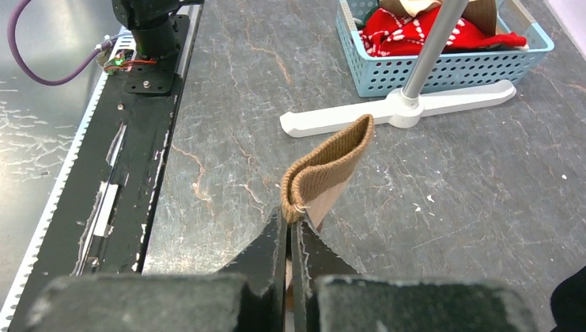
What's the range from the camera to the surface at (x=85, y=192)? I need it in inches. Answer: 16.8 inches
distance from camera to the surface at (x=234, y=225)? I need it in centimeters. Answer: 41.4 centimeters
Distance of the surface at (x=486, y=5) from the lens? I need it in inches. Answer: 19.5 inches
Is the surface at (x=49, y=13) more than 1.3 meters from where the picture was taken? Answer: no
